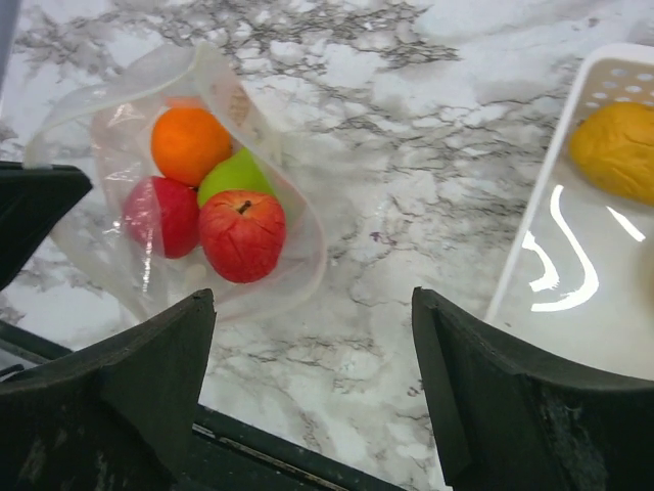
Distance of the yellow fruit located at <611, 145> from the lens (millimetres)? roughly 260 mm
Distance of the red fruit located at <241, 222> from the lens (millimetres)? roughly 277 mm
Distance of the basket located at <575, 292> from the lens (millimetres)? roughly 312 mm
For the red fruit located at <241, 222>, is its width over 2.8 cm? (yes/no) yes
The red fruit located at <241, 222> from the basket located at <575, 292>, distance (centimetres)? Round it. roughly 26 cm
